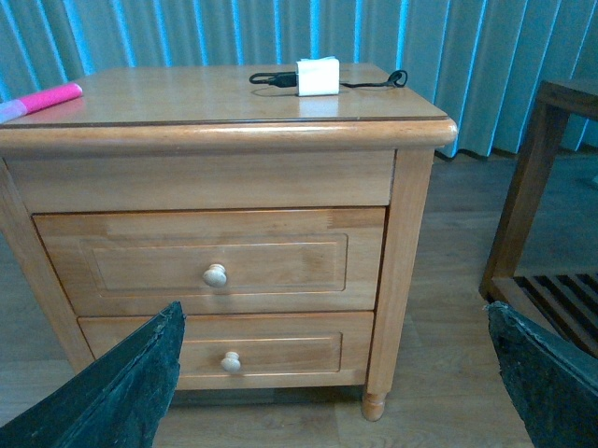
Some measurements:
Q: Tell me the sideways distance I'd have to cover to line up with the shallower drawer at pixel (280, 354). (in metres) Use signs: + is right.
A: -0.035
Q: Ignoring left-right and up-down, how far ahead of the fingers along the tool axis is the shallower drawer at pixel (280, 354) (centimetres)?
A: 27.7
